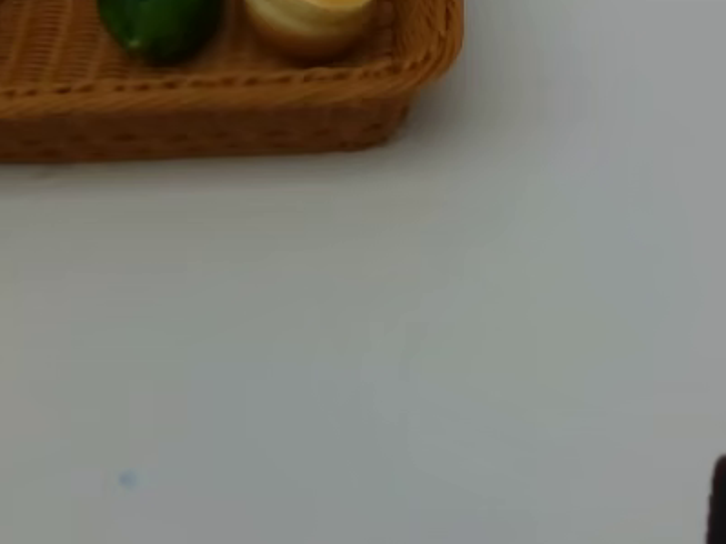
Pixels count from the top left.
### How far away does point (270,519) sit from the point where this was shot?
41.7 centimeters

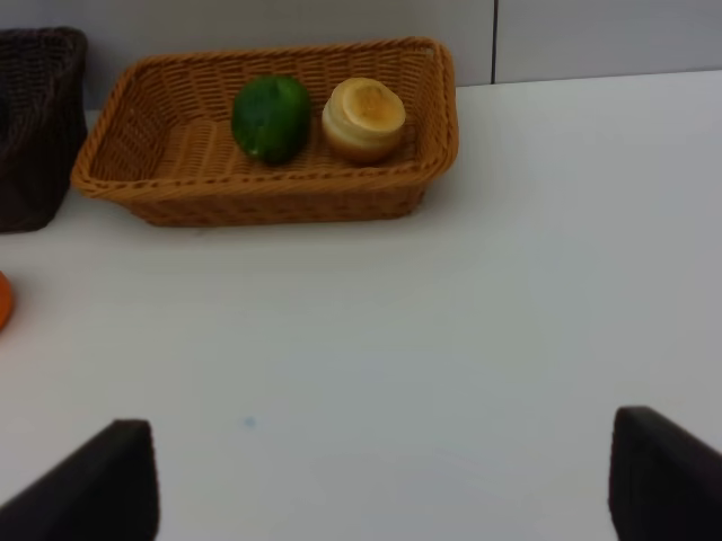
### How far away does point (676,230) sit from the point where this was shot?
50.8 centimeters

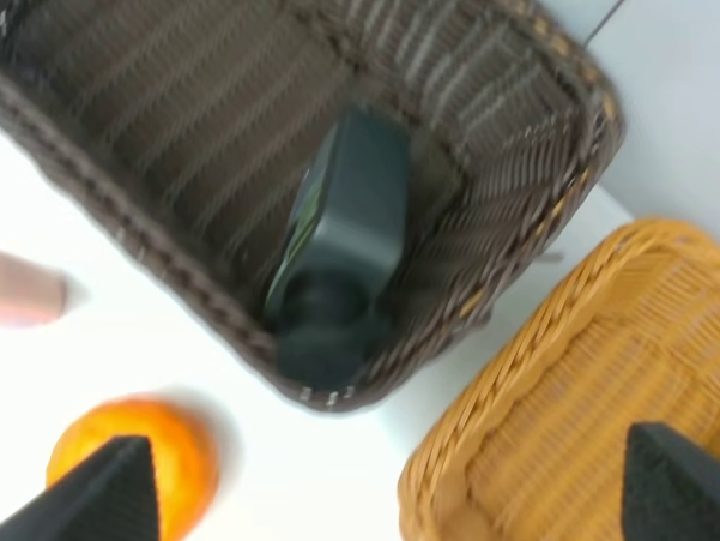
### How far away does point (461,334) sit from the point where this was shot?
28.5 centimeters

